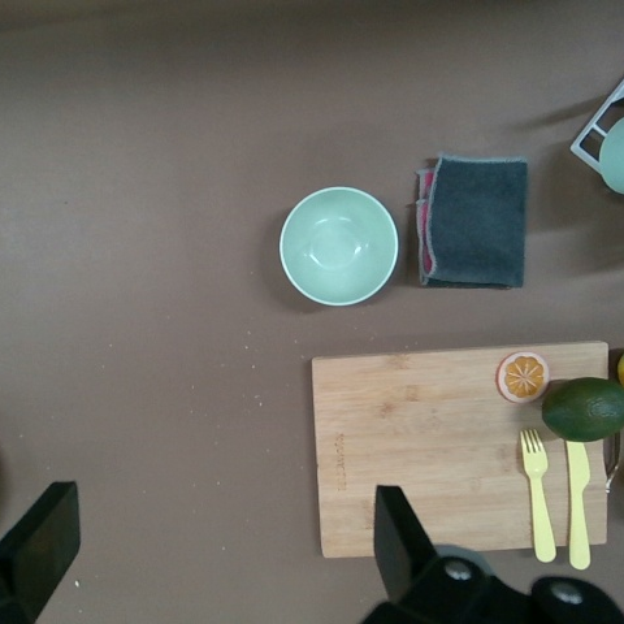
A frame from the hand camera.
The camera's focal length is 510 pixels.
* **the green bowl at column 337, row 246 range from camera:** 55.3 cm
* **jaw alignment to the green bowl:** right 9.4 cm; up 8.8 cm
